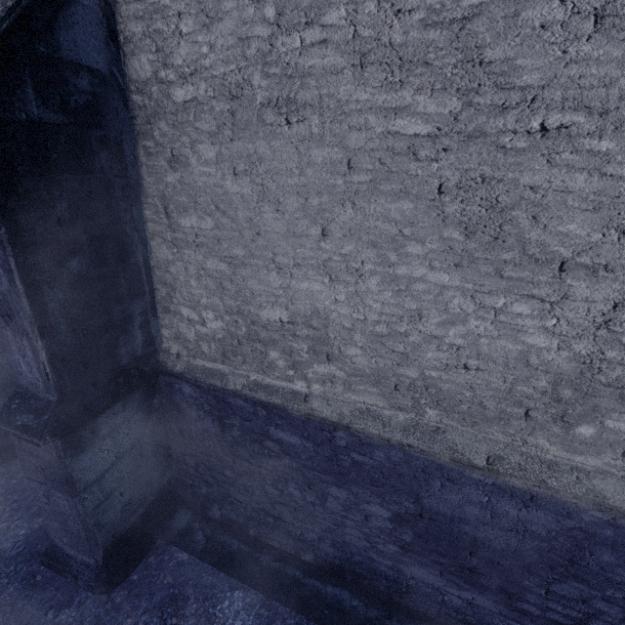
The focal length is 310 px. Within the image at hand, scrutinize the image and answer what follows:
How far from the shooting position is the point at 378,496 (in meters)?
3.06

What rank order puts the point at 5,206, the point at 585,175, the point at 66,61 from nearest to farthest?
1. the point at 585,175
2. the point at 5,206
3. the point at 66,61

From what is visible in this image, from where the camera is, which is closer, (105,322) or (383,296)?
(383,296)

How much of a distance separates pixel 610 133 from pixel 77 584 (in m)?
5.95

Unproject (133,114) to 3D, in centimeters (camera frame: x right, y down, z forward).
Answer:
(-159, -175, 277)

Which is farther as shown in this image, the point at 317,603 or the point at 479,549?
the point at 317,603

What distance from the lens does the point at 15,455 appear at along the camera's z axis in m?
5.05

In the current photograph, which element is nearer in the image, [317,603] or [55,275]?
[55,275]

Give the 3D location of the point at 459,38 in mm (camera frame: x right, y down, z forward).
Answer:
(841, -1567, 1788)

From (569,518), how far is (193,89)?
442 cm

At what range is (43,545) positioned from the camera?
13.0 feet

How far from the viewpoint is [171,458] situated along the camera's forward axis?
4.25 metres

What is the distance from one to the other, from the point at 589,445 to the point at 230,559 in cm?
403

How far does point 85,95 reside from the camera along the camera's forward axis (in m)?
2.44

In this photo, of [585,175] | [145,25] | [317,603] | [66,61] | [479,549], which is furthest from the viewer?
[317,603]

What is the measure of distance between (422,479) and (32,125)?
408 cm

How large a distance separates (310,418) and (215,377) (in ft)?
3.76

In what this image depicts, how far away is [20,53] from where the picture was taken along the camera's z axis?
2.04 meters

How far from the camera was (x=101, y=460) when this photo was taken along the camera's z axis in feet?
10.3

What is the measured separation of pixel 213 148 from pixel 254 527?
4.30 metres

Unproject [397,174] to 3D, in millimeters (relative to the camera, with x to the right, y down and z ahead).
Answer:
(587, -950, 2148)

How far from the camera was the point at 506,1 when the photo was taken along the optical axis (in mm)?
1667

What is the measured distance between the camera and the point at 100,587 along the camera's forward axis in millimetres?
3377
